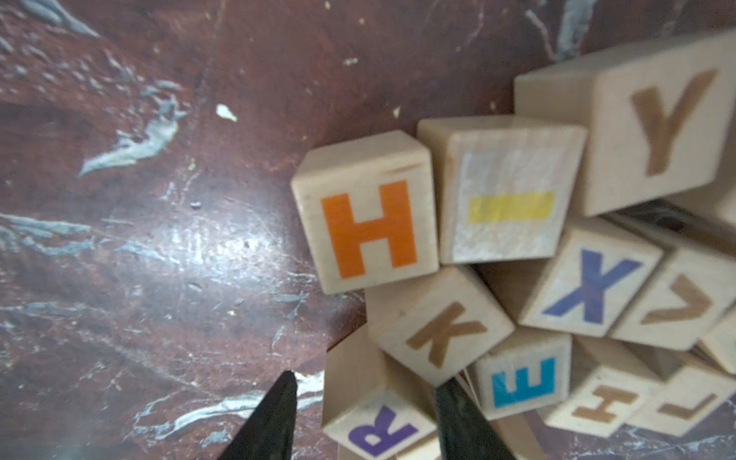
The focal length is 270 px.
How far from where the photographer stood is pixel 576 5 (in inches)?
2.89

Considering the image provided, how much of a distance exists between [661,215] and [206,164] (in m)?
0.16

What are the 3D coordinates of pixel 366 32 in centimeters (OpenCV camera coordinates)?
(0.0, -4.9, 7.2)

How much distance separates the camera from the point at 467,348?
80 millimetres

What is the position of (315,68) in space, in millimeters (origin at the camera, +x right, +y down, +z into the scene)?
(-14, -41, 75)

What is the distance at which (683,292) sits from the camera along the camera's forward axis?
0.253 ft

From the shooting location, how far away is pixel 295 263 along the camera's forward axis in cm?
9.9

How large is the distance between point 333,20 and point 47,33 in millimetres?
71

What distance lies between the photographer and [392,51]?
0.07 meters

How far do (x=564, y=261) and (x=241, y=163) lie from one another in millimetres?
94

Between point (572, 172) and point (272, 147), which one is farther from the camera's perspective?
point (272, 147)

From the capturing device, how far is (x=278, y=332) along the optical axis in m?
0.11

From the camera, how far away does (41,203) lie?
84 mm

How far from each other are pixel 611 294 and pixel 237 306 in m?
0.12

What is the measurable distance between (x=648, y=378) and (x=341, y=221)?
116 millimetres

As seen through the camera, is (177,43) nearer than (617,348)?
Yes

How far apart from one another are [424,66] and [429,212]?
0.04m

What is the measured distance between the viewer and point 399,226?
62mm

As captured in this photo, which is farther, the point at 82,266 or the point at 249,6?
the point at 82,266

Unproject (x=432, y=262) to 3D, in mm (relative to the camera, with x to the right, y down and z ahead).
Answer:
(16, 7, 67)

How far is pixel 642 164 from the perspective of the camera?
6.1 cm
